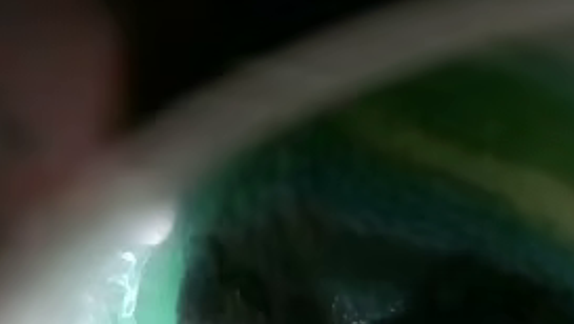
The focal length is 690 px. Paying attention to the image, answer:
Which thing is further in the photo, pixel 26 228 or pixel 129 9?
pixel 26 228

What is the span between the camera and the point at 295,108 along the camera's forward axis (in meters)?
0.079

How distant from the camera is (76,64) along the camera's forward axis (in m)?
0.077

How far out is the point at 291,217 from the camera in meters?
0.085

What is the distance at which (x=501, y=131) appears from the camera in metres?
0.078

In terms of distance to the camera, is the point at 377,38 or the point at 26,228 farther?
the point at 26,228

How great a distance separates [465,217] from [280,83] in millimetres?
27

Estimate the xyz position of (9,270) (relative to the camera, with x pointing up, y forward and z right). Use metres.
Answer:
(-0.015, 0.099, -0.039)

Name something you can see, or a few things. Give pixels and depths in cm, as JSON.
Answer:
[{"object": "green sponge", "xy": [528, 304], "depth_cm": 8.2}]

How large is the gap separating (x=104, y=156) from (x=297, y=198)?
0.024 meters

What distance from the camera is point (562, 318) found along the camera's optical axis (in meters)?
0.082

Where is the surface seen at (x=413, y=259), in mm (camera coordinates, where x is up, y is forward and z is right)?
(-12, 82, 16)

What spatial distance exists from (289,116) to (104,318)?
0.047 metres

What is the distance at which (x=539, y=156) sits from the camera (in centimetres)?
7.8

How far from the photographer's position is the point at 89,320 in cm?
10.6

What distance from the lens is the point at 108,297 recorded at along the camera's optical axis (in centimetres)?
10.2

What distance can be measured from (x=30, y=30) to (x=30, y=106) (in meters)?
0.010
